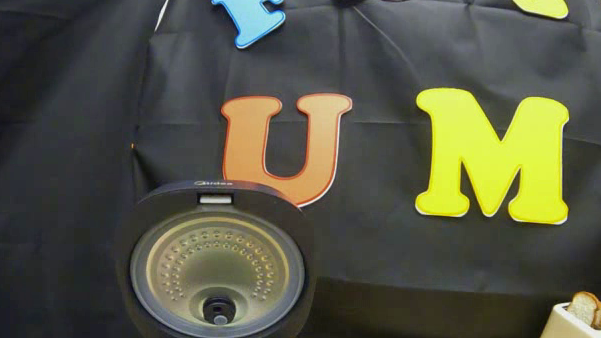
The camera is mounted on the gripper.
### How far does the spot at pixel [177, 108] lie from the point of view of this shot? I need it in millimetres.
I'd estimate 761 mm.

### How far does the spot at pixel [22, 316] lie from the point of view of this shot? I need it in millimetres.
I'd estimate 472 mm.

### How far does the spot at pixel [51, 335] lie from the point of view of this shot? I need it in millimetres.
I'd estimate 515 mm.

### How far does the spot at pixel [412, 334] lie from the point of view of this shot? I need it in millimetres.
I'd estimate 546 mm.

### How far does the spot at pixel [91, 216] lie from the point of view of this shot? I need it in millimetres.
I'd estimate 660 mm.

### How far does the spot at pixel [32, 76] lie from the point of view of this shot? I need it in millimetres.
I'd estimate 550 mm.

